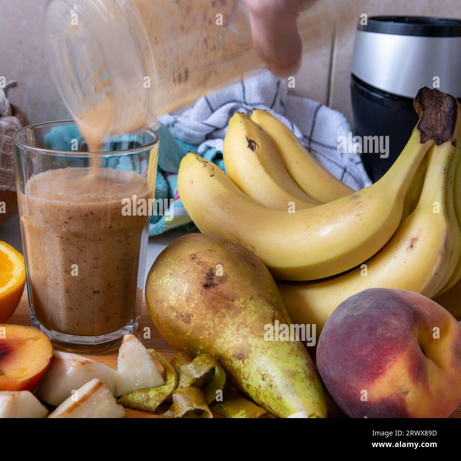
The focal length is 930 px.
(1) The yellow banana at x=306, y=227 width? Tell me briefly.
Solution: Around 3.6 cm across.
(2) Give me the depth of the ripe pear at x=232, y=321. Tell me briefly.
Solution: Close to 45.4 cm.
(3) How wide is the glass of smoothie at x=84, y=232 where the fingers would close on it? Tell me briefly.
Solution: Approximately 6.5 cm.
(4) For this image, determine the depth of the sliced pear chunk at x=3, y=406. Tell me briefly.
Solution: Roughly 41.0 cm from the viewpoint.
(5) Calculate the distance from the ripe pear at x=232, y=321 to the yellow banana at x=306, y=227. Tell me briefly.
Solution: 6.8 cm
